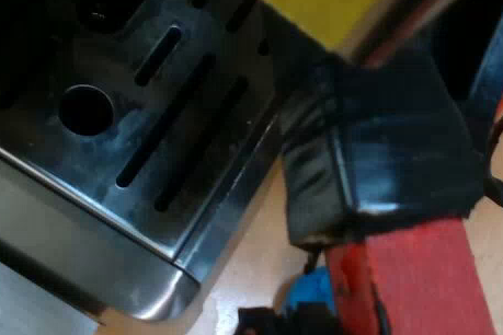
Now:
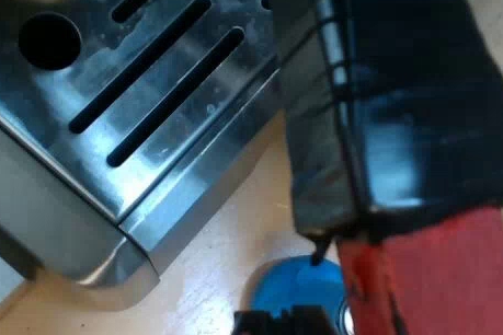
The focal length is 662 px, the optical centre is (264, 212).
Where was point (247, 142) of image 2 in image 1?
[266, 173]
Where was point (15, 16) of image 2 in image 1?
[52, 93]
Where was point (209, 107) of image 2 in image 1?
[231, 148]
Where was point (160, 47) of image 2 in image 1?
[180, 102]
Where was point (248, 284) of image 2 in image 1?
[273, 303]
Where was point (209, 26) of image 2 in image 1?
[217, 80]
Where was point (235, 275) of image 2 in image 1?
[259, 296]
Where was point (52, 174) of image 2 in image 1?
[107, 227]
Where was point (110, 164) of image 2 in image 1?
[157, 210]
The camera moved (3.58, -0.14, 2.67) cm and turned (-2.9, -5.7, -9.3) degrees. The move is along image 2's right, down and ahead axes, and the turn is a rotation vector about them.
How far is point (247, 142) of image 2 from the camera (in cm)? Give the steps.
In image 1: (266, 173)
Lens distortion: small
Corrected for the turn = (266, 173) rotated by (2.9, 5.7, 9.3) degrees = (341, 145)
Parallax in x = 341 − 247 = 94 px
Pixels from centre = 341 − 264 = 77 px
Depth = (focal length × move right − pixels from centre × move ahead) / parallax = (662 × 3.58 − 77 × 2.67) / 94 = (2369.96 − 205.59) / 94 = 2164.37 / 94 = 23.0 cm
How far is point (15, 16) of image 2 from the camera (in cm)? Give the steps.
In image 1: (52, 93)
Lens distortion: small
Corrected for the turn = (52, 93) rotated by (2.9, 5.7, 9.3) degrees = (144, 34)
Parallax in x = 144 − 15 = 129 px
Pixels from centre = 144 − 264 = -120 px
Depth = (focal length × move right − pixels from centre × move ahead) / parallax = (662 × 3.58 − (-120) × 2.67) / 129 = (2369.96 − (-320.4)) / 129 = 2690.36 / 129 = 20.9 cm
